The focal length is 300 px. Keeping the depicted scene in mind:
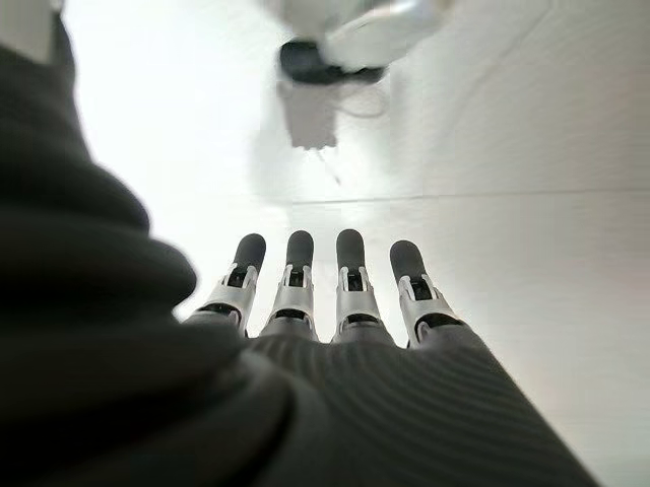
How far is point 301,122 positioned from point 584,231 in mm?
567

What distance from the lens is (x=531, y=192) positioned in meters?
0.543

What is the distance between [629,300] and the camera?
23.19 inches

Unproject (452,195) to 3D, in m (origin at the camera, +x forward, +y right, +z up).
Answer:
(0.548, 0.280, 0.094)

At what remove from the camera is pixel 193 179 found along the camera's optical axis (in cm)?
58.8

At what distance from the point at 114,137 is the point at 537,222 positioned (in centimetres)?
81.9

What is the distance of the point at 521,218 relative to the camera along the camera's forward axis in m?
0.554

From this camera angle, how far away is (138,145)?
0.581m

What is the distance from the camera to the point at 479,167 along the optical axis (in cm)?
53.5

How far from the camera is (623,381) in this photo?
2.078 ft

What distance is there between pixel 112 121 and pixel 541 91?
0.769 m

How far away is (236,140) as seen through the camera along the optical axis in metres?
0.558

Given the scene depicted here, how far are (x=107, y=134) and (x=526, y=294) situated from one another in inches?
34.51

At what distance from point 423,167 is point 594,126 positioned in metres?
0.299

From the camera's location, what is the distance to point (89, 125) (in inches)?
22.76

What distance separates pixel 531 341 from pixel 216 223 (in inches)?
26.99

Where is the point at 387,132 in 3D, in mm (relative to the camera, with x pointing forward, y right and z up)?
(525, 155, 200)

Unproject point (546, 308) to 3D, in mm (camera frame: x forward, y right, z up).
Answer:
(594, 494, -125)
